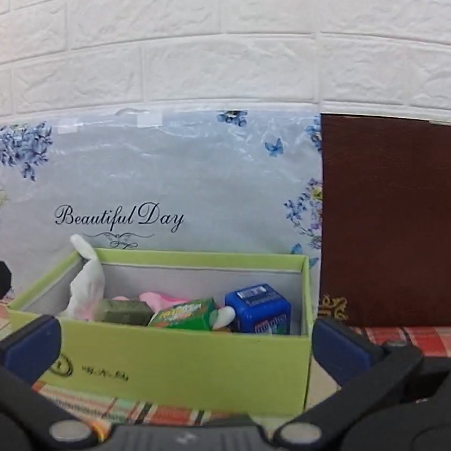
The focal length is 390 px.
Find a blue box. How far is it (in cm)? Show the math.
Pixel: (258, 309)
Edge pixels: (233, 307), (291, 309)
Span in pixels = sqrt((291 - 233)^2 + (309 - 307)^2) = 58 px
Real span ≈ 6.0 cm
Distance from the camera = focal length * real span / span in pixels = 390 * 6.0 / 58 = 40.3 cm
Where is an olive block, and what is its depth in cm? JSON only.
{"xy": [123, 311], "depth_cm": 39.2}
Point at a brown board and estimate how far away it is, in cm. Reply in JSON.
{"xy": [401, 219], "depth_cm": 38.5}
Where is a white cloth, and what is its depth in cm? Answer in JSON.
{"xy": [85, 285], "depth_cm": 42.2}
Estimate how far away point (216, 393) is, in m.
0.311
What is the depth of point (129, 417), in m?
0.319
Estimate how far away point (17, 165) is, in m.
0.490
